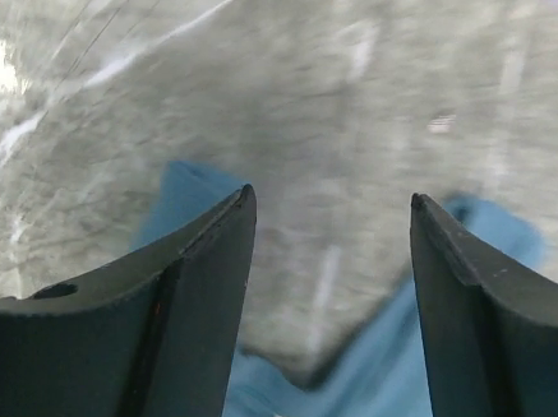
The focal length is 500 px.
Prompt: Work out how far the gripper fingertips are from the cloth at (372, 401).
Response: I estimate 166 mm.

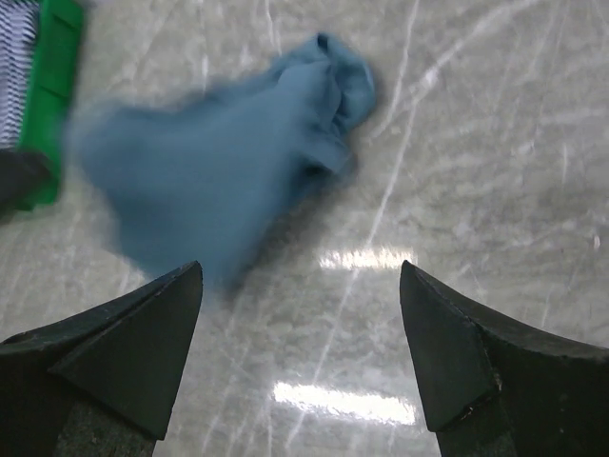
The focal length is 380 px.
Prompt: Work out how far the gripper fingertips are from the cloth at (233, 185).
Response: I estimate 198 mm.

